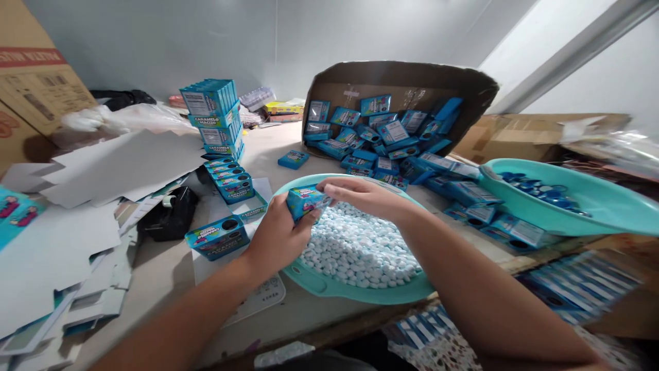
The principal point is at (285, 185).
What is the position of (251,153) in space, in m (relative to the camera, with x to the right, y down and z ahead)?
(-0.134, -0.169, 0.647)

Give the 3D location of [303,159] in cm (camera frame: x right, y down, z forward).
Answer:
(6.8, -12.4, 58.5)

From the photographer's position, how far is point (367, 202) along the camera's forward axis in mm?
209

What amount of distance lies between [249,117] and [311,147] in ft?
1.252

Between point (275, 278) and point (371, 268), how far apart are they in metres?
0.157

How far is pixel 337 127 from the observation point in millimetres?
697

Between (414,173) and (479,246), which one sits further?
(414,173)

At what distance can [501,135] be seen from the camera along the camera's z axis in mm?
963

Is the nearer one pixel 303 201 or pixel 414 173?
pixel 303 201

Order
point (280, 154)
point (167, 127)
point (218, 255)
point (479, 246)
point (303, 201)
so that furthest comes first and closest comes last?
point (280, 154) → point (167, 127) → point (479, 246) → point (218, 255) → point (303, 201)

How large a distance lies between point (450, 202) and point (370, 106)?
503mm

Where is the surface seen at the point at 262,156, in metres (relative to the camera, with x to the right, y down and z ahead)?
(-0.086, -0.151, 0.635)

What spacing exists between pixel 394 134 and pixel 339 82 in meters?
0.324

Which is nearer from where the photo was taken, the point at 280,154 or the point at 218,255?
the point at 218,255

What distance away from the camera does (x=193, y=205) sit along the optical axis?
408 mm

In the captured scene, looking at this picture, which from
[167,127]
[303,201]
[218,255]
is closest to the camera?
[303,201]

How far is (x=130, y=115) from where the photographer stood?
1.593 feet

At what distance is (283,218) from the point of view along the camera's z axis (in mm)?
212

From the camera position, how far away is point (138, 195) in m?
0.350

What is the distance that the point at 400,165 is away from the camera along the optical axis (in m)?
0.576

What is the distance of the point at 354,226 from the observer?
33.7cm

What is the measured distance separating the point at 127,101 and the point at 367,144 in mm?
1033

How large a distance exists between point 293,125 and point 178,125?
611 millimetres
